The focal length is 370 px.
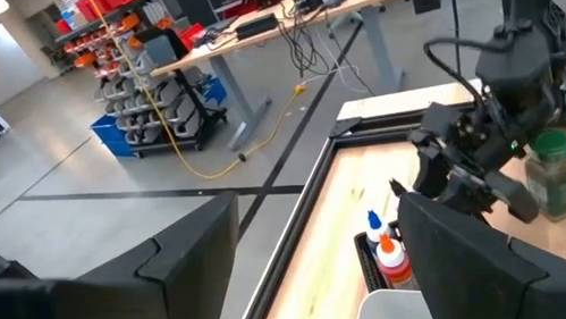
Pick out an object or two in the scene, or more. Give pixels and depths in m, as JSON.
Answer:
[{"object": "green-lidded jar", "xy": [554, 170], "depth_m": 0.402}]

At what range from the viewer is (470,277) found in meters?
0.073

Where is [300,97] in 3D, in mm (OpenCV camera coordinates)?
(144, -530, 3101)

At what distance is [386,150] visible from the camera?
2.262 feet

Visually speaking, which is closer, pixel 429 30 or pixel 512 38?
pixel 512 38

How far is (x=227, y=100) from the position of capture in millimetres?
3564

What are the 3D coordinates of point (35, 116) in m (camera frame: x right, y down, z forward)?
(-3.967, -0.694, 5.864)

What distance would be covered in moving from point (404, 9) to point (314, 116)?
5.769 feet

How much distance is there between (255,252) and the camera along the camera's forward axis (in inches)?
74.08

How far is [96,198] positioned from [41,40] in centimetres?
402.7

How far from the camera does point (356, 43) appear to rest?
345.4 cm

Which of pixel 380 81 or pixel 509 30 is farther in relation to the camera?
pixel 380 81

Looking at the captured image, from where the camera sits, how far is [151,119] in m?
3.077

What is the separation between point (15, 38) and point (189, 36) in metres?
4.644

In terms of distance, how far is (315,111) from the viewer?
2769mm

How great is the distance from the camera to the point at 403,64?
2.751 meters

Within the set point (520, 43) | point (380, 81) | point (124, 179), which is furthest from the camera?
point (124, 179)

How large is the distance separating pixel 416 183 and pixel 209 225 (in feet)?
1.369
